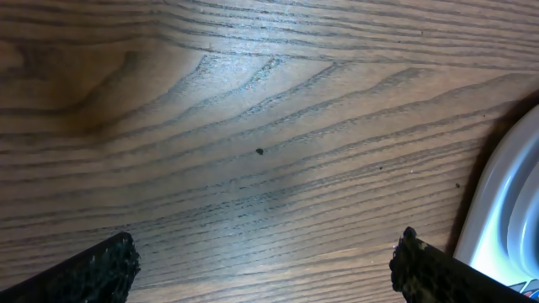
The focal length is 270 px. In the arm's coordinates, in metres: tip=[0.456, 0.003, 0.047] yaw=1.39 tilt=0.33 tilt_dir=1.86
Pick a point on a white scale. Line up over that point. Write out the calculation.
White scale: at (498, 241)
Spot straight below the gripper: (239, 185)
Offset right in the image ≈ 0.189 m
Offset up in the image ≈ -0.061 m
Image right, in the arm's axes = (cos(yaw), sin(yaw)) = (cos(1.39), sin(1.39)) = (0.180, 0.984)
Image up, in the arm's axes = (-sin(yaw), cos(yaw)) = (-0.984, 0.180)
Move = offset right × image right + offset up × image up = 0.189 × (0.180, 0.984) + (-0.061) × (-0.984, 0.180) = (0.094, 0.175) m
Target = tip + move = (0.456, 0.003) + (0.094, 0.175) = (0.550, 0.178) m
Distance to move = √(0.094² + 0.175²) = 0.199 m
Lined up before the move (within 0.02 m)? 0.199 ≥ 0.02, so no
